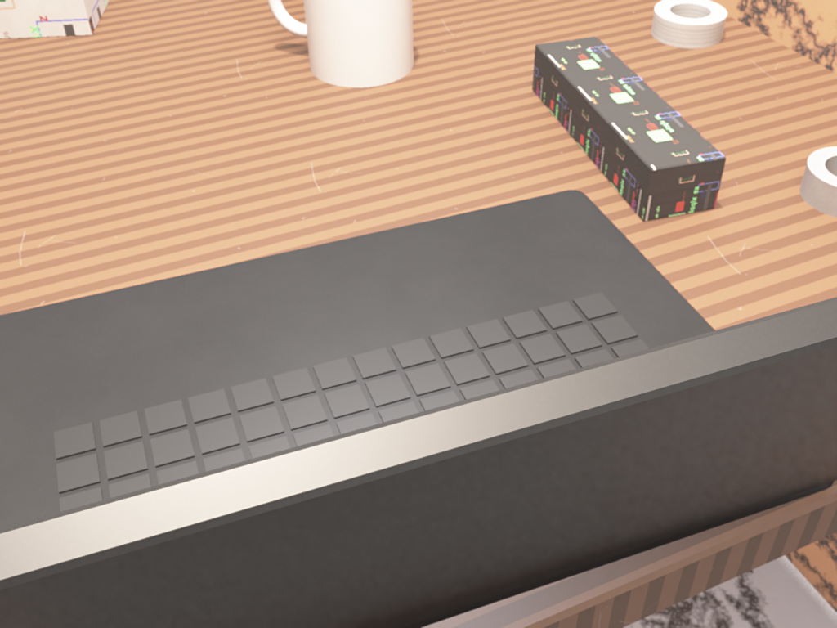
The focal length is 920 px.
[request] The laptop @ (403, 482) is how far from the camera in mm?
[reply] 139
[request] Is the spot at pixel (127, 460) at less than 300mm from the camera? Answer yes or no.
[reply] No.
[request] Which is the more distant of the spot at pixel (44, 386) and the box @ (628, 129)?
[reply] box @ (628, 129)
